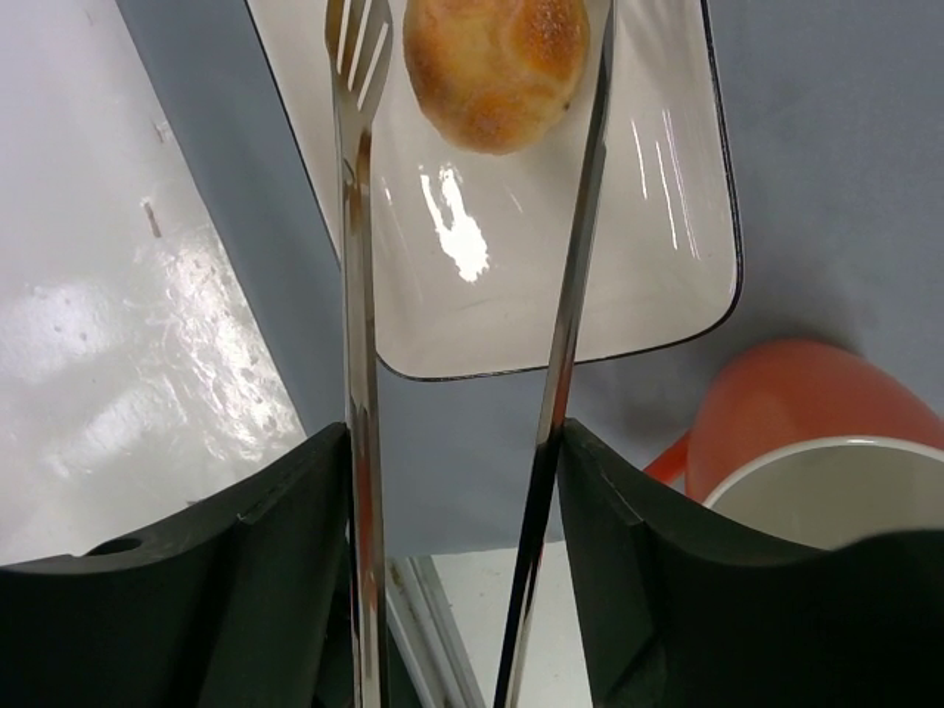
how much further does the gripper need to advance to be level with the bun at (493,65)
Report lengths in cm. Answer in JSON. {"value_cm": 10.1}
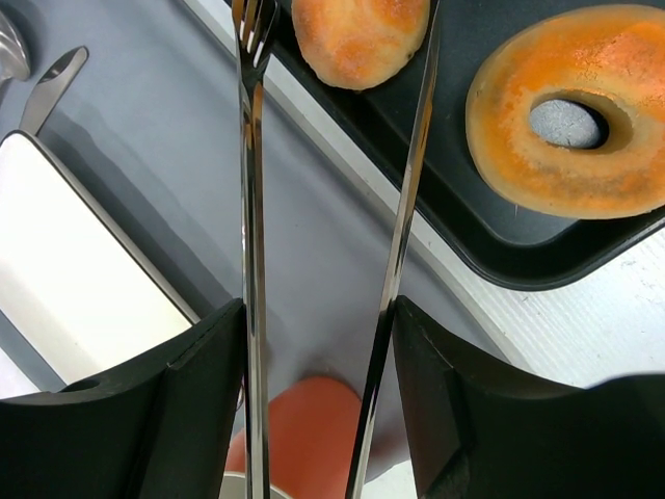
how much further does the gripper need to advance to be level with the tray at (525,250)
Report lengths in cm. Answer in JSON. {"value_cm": 5.7}
